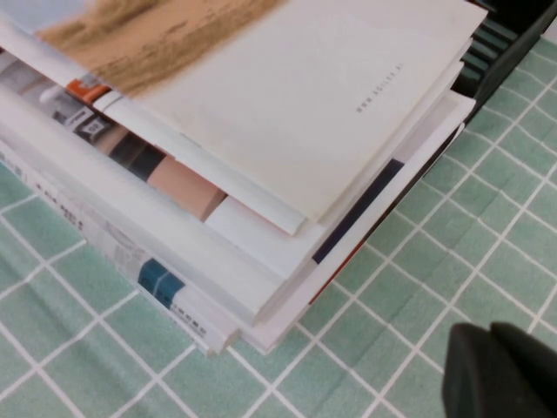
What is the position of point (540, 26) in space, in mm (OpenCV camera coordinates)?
(216, -152, 425)

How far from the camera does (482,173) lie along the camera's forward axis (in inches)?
16.10

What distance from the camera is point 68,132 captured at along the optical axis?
0.244 m

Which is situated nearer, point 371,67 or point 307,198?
point 307,198

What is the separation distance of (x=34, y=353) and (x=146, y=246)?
0.356ft

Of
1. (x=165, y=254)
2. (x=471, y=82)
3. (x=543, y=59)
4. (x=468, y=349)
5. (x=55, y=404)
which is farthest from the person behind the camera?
(x=543, y=59)

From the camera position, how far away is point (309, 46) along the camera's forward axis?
292mm

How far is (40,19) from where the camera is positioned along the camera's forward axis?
0.270 m

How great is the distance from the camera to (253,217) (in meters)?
0.232

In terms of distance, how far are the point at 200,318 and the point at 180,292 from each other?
15 millimetres

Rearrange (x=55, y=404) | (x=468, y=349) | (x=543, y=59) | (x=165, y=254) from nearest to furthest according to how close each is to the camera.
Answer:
1. (x=468, y=349)
2. (x=165, y=254)
3. (x=55, y=404)
4. (x=543, y=59)

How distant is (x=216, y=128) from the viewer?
0.247 meters

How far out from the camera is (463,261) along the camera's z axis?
1.177ft

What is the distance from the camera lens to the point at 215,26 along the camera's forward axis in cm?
28.8

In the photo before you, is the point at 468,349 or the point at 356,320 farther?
the point at 356,320

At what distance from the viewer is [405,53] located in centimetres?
30.2

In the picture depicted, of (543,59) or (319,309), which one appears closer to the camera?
(319,309)

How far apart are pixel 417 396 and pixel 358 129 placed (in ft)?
0.512

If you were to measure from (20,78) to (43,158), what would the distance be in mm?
48

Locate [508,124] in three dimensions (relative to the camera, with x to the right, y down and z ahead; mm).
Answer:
(200, -77, 448)

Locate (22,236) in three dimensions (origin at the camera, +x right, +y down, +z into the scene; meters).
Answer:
(-0.150, 0.013, 0.319)

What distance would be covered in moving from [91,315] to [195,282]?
0.106m
